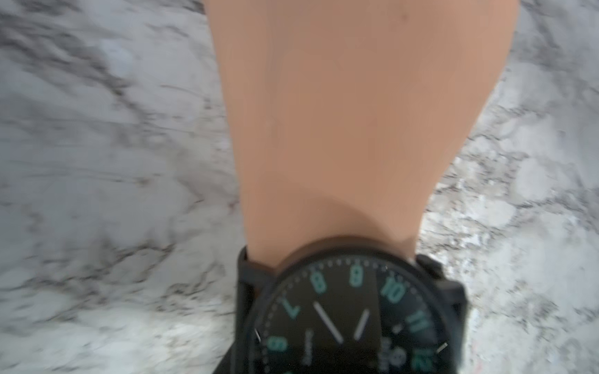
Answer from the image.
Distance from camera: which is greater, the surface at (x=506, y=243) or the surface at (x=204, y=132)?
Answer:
the surface at (x=506, y=243)
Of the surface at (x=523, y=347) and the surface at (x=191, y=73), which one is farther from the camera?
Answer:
the surface at (x=523, y=347)
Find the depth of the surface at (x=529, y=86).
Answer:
23.8 centimeters
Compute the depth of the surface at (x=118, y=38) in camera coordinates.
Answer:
12.7 centimeters
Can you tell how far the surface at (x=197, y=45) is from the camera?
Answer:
13.9 centimeters
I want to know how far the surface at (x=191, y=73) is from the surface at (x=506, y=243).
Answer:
31.0 centimeters
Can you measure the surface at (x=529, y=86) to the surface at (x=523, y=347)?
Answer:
26.6 centimeters
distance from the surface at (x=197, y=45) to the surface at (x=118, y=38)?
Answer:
3.7 centimeters
